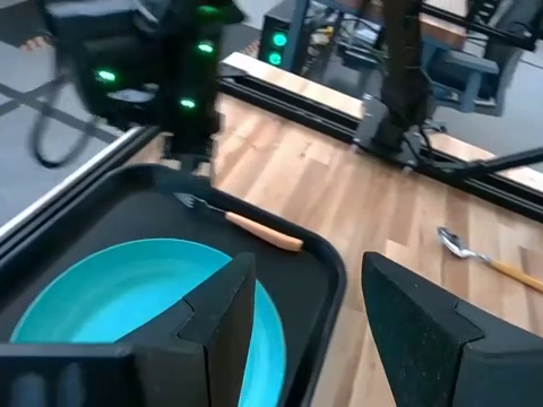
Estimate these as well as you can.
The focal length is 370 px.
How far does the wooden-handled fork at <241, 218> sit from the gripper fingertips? 0.410 m
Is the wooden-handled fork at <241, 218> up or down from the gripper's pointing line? down
